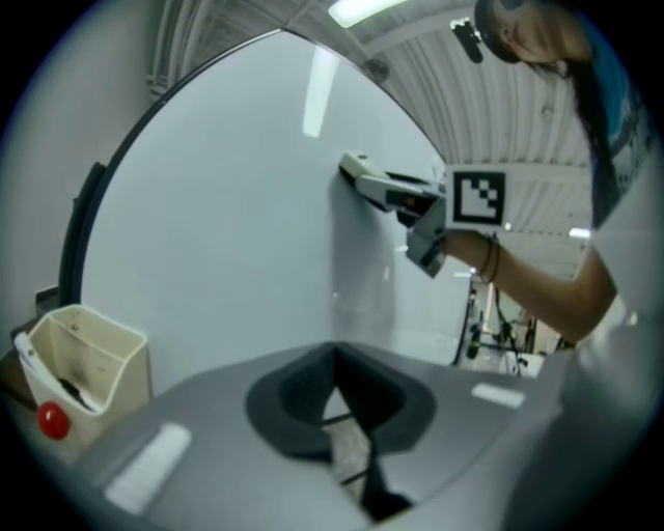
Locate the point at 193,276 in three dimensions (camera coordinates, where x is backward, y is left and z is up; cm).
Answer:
(-13.6, 15.3, -1.2)

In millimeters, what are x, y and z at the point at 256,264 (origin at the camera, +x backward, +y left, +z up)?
(-174, 92, 1)

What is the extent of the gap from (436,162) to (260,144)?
24.51 inches

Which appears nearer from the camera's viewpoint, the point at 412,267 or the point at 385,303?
the point at 385,303

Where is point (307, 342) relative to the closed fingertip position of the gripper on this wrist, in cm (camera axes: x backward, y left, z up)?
(-9.6, 4.6, -5.5)

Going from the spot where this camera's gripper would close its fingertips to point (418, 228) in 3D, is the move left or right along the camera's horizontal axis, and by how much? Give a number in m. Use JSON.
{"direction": "right", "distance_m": 0.092}

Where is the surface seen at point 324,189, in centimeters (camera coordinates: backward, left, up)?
(-22.1, 1.5, 11.6)

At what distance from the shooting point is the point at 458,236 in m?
0.167

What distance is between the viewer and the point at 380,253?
0.281 meters

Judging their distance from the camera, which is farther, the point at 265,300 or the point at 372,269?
the point at 372,269

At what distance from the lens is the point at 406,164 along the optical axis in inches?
13.69

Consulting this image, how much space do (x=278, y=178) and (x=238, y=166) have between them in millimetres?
55

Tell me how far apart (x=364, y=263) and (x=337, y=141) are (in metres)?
0.225

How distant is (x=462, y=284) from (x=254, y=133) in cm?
84.9

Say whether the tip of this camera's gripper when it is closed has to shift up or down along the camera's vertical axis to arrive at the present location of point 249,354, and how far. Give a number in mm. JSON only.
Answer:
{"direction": "down", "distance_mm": 56}

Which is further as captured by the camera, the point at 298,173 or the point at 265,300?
the point at 298,173

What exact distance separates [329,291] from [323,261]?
4.5cm

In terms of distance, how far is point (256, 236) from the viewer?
174 millimetres

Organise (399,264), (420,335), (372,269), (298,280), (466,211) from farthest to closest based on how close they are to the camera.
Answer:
(420,335) → (399,264) → (372,269) → (298,280) → (466,211)

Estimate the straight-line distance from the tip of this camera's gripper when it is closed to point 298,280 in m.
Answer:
0.111

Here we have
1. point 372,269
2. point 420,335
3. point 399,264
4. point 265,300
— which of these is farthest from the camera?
point 420,335

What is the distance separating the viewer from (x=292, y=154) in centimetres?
19.5

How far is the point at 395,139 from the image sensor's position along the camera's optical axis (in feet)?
1.089

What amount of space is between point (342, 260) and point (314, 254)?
47 millimetres

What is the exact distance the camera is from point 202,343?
0.449ft

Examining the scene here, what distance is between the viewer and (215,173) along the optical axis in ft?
0.475

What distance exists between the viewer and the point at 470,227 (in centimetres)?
12.5
